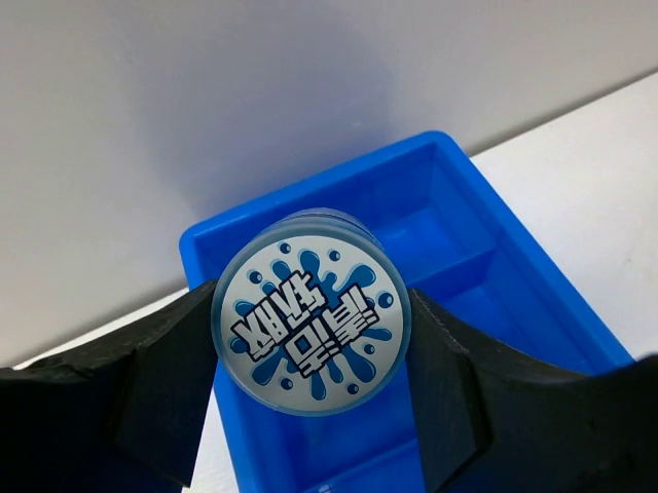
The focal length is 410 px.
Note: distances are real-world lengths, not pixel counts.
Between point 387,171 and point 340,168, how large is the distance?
0.034 meters

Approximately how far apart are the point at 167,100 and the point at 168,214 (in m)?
0.088

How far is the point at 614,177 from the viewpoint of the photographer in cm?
34.5

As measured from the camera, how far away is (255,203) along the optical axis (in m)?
0.270

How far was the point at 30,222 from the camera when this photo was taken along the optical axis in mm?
233

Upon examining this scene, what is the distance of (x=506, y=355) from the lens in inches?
3.27

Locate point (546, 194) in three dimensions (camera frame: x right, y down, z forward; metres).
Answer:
(0.187, -0.048, 0.346)

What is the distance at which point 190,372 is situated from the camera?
11.0 centimetres

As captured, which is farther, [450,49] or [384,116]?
[384,116]

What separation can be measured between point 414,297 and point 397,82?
192 mm

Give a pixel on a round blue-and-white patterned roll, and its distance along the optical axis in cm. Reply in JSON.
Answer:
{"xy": [312, 310], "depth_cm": 11.7}

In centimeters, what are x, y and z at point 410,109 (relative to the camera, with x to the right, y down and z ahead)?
(6.0, -10.4, 29.7)

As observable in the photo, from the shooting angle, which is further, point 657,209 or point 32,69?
point 657,209

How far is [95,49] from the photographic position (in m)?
0.178

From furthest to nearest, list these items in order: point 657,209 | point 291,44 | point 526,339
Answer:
point 657,209
point 526,339
point 291,44

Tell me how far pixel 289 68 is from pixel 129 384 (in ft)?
0.651

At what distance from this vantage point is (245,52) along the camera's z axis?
20.9 cm

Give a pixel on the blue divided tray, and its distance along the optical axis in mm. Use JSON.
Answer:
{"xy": [448, 234], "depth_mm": 313}

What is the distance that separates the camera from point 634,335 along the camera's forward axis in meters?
0.278
